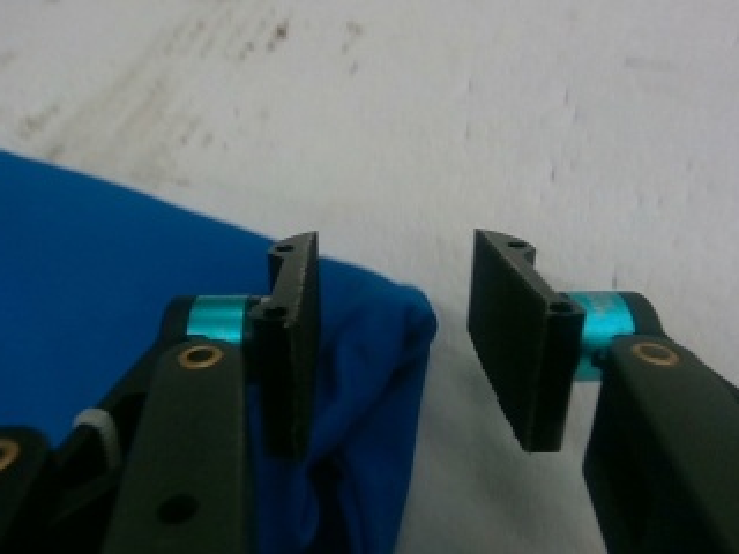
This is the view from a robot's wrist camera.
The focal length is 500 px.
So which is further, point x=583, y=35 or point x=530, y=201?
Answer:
point x=583, y=35
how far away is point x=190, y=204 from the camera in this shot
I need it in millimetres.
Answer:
approximately 162 mm
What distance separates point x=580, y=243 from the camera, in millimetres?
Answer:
approximately 121 mm
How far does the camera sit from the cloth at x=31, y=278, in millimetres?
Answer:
approximately 150 mm
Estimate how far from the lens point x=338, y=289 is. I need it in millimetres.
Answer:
approximately 109 mm
